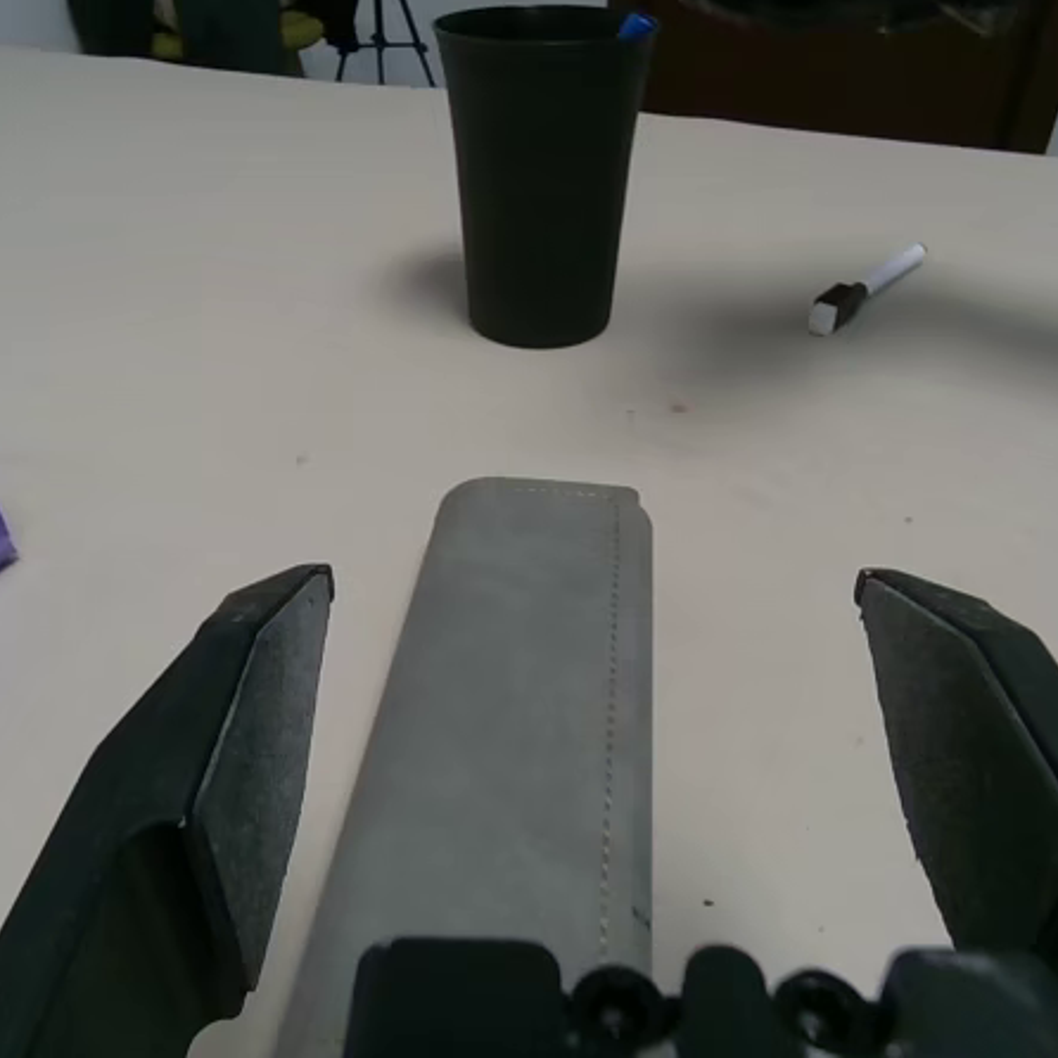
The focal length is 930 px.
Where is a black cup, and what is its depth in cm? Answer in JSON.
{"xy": [544, 84], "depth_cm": 30.8}
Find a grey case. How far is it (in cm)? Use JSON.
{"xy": [501, 795], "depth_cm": 17.3}
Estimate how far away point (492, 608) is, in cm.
21.3
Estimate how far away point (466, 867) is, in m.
0.161
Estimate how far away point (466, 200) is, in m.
0.356
